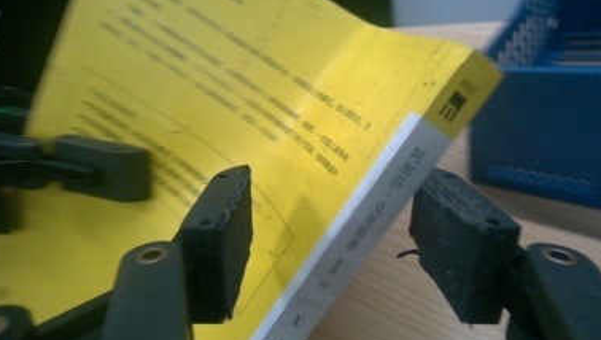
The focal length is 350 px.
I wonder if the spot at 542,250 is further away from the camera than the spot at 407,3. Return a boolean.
false
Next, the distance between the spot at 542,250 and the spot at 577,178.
176 millimeters
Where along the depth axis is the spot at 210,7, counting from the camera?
150 millimeters
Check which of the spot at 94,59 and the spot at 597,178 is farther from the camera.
the spot at 597,178
